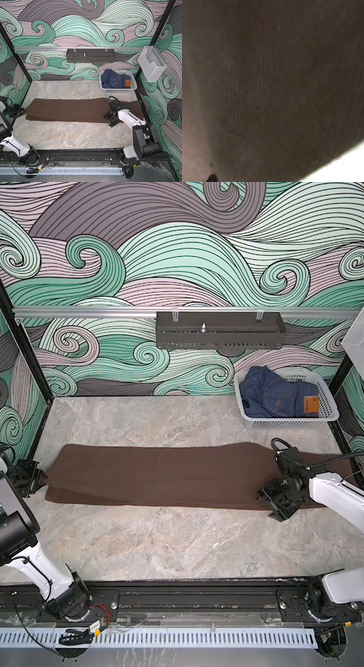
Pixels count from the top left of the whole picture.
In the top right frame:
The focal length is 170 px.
Operator: If you measured from the camera, would the spot at <290, 175> or the spot at <337, 176> be closer? Answer in JSON.
Robot: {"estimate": "spot at <290, 175>"}
Operator: Ranking the spot at <282, 175> and the spot at <311, 179> by distance from the camera, which comes out farther? Answer in JSON.
Robot: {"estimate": "spot at <311, 179>"}
Operator: what depth is the spot at <350, 181> at
In centimetres, please. Answer in JSON.
Robot: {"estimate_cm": 11}
Operator: Check: the spot at <358, 165> nearer than 13 cm to camera? Answer in JSON.
Robot: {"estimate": true}
Operator: how far between the spot at <290, 175> and the spot at <311, 179>
In centimetres, please. Answer in JSON.
Robot: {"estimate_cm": 4}
Operator: Straight-line distance, the spot at <350, 181> to the spot at <282, 175> in centimetres? Answer in JSON.
Robot: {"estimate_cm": 5}
